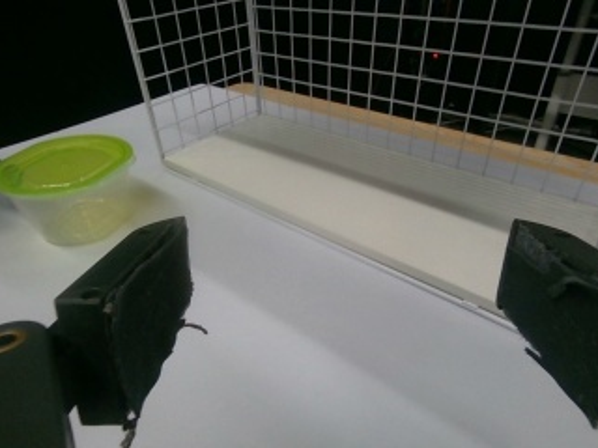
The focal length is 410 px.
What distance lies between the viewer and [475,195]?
1.160 ft

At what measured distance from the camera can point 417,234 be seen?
1.023 ft

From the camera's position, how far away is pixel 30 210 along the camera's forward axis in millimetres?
310

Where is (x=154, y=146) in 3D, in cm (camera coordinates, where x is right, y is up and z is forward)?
(-17.6, 9.5, 49.6)

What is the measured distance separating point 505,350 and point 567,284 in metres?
0.196

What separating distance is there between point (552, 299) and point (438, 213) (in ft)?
0.872

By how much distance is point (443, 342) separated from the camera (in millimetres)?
248

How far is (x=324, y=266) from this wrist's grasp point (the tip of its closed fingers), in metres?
0.198

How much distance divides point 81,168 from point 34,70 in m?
0.512

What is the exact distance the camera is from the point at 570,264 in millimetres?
74

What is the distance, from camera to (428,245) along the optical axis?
30.0cm

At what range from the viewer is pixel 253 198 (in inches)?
14.39

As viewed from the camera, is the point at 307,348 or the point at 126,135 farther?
the point at 126,135

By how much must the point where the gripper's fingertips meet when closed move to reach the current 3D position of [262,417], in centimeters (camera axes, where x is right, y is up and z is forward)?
(-2.9, -9.4, 10.1)

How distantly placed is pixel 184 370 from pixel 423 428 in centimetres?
13.6

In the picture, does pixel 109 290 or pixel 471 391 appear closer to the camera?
pixel 109 290

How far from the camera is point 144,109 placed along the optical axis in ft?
1.977

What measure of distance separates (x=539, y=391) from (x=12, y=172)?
39.6cm

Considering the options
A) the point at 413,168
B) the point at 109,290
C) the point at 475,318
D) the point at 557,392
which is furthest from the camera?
the point at 413,168

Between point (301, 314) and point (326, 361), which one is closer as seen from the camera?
point (326, 361)

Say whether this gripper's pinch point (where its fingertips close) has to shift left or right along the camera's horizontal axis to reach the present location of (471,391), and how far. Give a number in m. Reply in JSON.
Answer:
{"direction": "right", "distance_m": 0.085}

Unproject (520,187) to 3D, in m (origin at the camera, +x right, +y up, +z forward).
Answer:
(0.199, 0.033, 0.360)

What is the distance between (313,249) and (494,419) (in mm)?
170

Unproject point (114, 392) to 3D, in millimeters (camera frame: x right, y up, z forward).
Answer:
(-31, -29, 68)

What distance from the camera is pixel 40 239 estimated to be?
0.347 meters

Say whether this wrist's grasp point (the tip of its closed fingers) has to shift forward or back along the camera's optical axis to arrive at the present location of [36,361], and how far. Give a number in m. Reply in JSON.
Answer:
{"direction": "back", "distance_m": 0.055}

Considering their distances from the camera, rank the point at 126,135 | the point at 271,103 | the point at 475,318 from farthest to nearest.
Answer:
the point at 271,103 → the point at 126,135 → the point at 475,318
